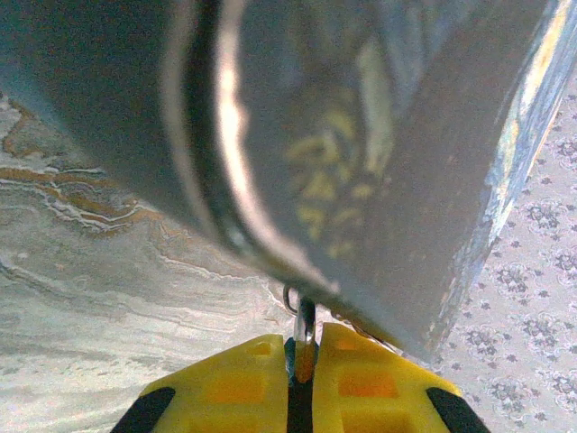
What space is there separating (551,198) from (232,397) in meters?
0.68

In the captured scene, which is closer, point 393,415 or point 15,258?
point 393,415

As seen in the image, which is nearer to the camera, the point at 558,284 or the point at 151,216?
the point at 151,216

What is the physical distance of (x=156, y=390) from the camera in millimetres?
62

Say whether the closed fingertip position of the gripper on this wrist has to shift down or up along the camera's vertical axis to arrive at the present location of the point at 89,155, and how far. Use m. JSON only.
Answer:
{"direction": "up", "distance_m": 0.049}

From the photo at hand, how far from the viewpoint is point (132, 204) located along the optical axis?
0.10 metres

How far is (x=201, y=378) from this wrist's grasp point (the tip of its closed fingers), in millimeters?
33

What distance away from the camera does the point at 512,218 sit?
1.967 ft

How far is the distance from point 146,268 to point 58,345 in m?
0.03

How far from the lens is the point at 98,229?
0.09 metres

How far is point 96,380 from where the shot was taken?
0.363ft

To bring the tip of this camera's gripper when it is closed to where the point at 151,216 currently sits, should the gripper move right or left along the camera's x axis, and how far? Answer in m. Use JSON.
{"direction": "left", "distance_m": 0.043}

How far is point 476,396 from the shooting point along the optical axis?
1.912 feet

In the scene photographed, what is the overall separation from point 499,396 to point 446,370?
8.4 cm

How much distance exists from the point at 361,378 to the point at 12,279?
0.08m

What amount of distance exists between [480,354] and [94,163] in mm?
669

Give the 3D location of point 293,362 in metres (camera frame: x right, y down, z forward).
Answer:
(0.000, 0.032, 0.077)

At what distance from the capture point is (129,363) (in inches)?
4.67

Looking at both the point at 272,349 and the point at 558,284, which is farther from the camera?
the point at 558,284

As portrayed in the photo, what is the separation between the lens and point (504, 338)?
57.6cm

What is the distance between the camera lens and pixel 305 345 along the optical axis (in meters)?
0.08

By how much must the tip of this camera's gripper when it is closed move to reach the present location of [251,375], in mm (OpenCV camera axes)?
(-9, -4, -24)

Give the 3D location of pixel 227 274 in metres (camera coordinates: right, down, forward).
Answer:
(-0.026, 0.023, 0.142)

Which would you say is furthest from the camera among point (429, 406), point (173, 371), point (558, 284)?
point (558, 284)

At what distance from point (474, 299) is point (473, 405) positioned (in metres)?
0.17

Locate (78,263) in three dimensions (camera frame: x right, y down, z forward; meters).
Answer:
(-0.056, 0.012, 0.091)

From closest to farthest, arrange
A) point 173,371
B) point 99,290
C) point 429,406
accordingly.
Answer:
point 429,406, point 99,290, point 173,371
